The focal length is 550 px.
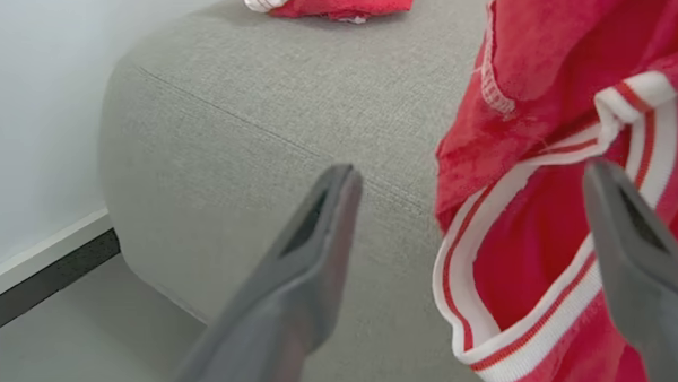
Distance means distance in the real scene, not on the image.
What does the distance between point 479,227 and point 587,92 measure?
2.27 inches

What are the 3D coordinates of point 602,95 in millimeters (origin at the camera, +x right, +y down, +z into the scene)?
(63, -23, 124)

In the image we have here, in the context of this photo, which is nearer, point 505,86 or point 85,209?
point 505,86

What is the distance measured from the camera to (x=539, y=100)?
5.66 inches

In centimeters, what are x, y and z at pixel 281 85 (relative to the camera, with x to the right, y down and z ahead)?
(-4.3, -8.1, 43.4)

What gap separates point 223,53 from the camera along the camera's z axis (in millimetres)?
470

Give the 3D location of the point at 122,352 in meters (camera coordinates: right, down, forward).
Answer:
(-0.228, 0.172, 0.672)

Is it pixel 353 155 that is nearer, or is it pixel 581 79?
pixel 581 79

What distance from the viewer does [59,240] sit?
708 mm

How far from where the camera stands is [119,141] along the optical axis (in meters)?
0.508

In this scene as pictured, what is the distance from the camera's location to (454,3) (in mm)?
504

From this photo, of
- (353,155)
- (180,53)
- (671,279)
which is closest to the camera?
(671,279)

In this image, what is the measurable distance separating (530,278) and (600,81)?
72 mm

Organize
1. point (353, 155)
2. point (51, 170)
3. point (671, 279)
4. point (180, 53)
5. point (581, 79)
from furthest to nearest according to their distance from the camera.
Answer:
point (51, 170) > point (180, 53) > point (353, 155) > point (581, 79) > point (671, 279)

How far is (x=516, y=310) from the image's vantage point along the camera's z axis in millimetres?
186

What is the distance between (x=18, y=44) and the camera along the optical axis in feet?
1.895

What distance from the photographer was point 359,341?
0.402m

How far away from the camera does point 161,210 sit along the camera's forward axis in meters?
0.500

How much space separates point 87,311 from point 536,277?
649 millimetres

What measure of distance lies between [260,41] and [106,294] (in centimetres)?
41.2

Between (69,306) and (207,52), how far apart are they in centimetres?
39.8

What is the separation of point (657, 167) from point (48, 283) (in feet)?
2.399

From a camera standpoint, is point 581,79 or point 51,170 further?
point 51,170
